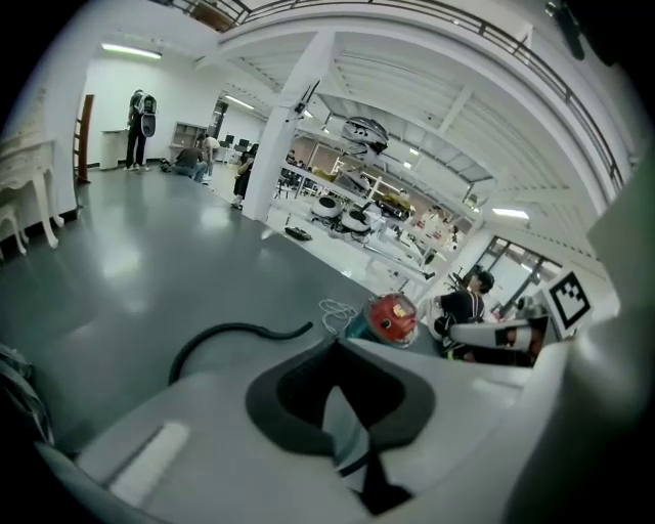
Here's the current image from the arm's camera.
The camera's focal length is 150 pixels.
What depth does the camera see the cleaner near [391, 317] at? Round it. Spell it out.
sixty-six centimetres

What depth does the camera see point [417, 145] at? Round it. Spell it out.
one hundred forty-one centimetres

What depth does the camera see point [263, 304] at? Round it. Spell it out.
eighty-nine centimetres

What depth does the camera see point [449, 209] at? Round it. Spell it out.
one hundred fifty-two centimetres

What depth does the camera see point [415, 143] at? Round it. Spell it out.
one hundred thirty-nine centimetres

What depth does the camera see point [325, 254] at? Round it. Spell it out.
two hundred seven centimetres

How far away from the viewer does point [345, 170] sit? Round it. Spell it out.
one hundred forty-nine centimetres

